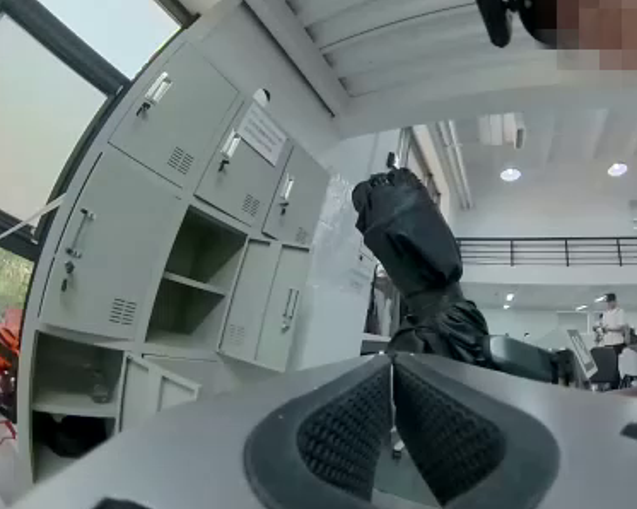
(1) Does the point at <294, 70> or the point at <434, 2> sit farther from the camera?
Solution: the point at <294, 70>
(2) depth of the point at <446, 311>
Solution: roughly 0.21 m
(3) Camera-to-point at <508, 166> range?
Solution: roughly 3.95 m
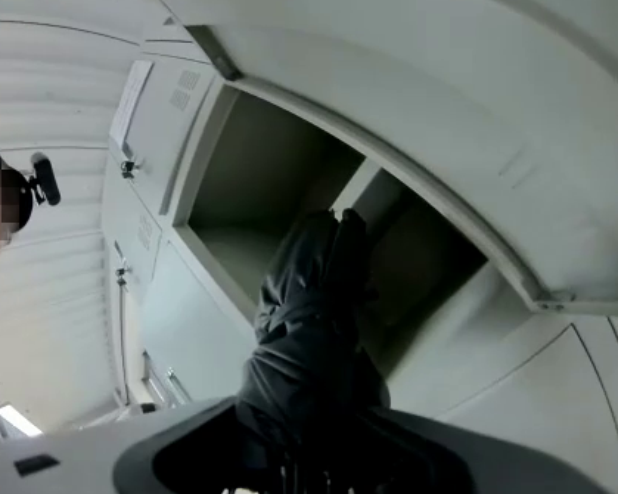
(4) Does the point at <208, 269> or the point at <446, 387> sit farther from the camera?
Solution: the point at <208, 269>
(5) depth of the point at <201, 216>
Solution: roughly 0.39 m
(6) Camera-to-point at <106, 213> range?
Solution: roughly 0.56 m
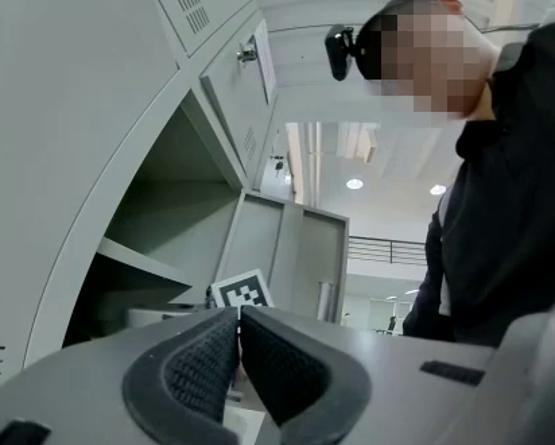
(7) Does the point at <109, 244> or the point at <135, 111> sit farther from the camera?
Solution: the point at <109, 244>
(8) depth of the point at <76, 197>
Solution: roughly 0.10 m
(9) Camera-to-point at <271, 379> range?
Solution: roughly 0.08 m
